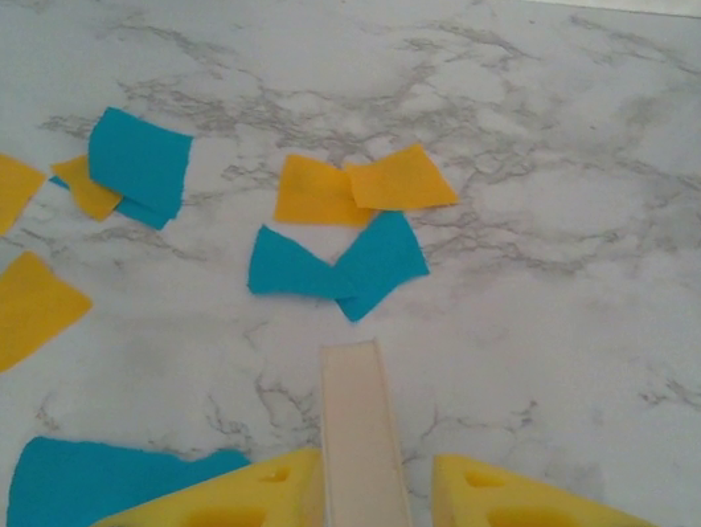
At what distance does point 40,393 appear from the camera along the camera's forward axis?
0.255 meters

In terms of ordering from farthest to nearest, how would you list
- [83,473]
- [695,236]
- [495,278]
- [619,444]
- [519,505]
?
[695,236], [495,278], [619,444], [83,473], [519,505]

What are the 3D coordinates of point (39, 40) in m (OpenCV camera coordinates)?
(-0.212, -0.152, 0.366)

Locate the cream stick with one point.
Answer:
[353,391]

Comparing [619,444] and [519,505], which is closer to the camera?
[519,505]

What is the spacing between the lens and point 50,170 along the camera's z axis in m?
0.316

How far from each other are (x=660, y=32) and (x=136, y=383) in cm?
49.0

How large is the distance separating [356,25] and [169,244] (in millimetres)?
228

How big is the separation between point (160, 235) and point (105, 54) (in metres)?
0.153

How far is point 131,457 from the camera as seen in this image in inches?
9.61

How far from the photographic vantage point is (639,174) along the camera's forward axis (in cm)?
36.0

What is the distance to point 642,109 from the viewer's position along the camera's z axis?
39.2 cm

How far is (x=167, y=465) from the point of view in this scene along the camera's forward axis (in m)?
0.244

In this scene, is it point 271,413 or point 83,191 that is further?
point 83,191

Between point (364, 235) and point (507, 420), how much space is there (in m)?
0.132

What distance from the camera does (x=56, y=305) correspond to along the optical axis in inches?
10.89

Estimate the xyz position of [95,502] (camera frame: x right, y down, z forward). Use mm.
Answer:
(-114, 107, 234)

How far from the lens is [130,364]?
10.45 inches
